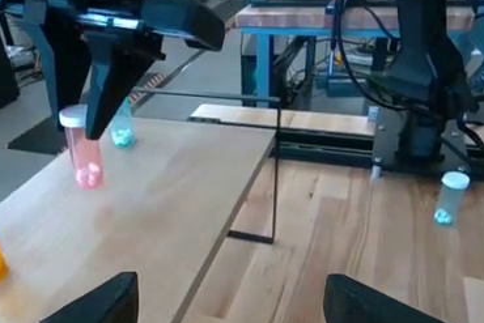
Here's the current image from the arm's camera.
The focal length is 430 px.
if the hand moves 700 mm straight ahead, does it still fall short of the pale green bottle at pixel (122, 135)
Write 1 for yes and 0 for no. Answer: 0
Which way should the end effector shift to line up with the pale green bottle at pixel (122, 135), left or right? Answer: left
